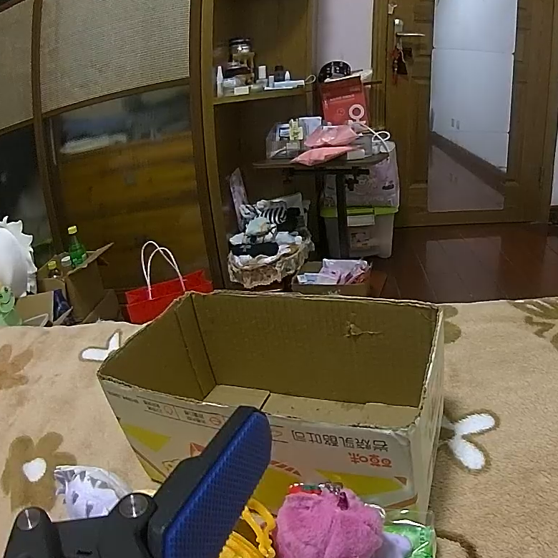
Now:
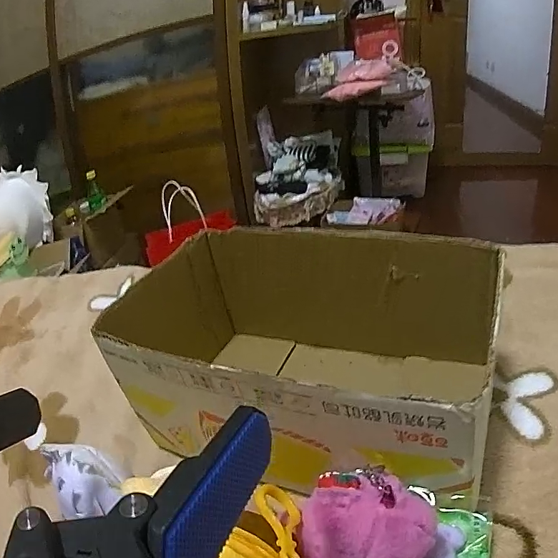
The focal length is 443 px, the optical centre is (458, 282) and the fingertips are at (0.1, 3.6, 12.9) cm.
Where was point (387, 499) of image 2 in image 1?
[342, 503]
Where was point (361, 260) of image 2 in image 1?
[324, 320]
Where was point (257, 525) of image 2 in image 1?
[242, 528]
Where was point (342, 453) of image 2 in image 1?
[308, 475]
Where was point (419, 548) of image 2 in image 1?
[369, 543]
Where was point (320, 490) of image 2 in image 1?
[290, 496]
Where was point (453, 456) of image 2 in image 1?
[397, 474]
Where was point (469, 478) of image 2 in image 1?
[413, 494]
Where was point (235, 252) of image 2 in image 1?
[215, 311]
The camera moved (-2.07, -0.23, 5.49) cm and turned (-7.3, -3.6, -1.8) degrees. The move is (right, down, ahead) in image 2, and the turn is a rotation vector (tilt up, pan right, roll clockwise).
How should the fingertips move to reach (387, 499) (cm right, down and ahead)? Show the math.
Same point in image 1: (342, 503)
Lens distortion: too large to triangulate
Depth by eye: about 15.8 cm
Right of the camera: about -2.8 cm
Down from the camera: about 8.6 cm
From the fingertips = (right, down, depth) - fingertips = (-2.8, 8.6, 15.8) - (0.1, 3.6, 12.9) = (-2.9, 5.0, 2.9) cm
Between the fingers? no
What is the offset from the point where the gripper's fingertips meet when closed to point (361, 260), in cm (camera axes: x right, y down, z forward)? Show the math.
Same point in image 1: (324, 320)
Lens distortion: small
Corrected for the turn = (324, 320) rotated by (7.3, 3.6, 1.8) degrees = (354, 260)
Disparity in x = 354 - 361 = -7 px, too small to triangulate
Depth by eye: about 31.1 cm
Right of the camera = (x - centre x) * depth / focal length = (361 - 458) * 31.1 / 443 = -6.8 cm
Down from the camera = (y - centre y) * depth / focal length = (260 - 282) * 31.1 / 443 = -1.5 cm
From the fingertips = (right, down, depth) - fingertips = (-6.8, -1.5, 31.1) - (0.1, 3.6, 12.9) = (-6.9, -5.1, 18.2) cm
Between the fingers? no
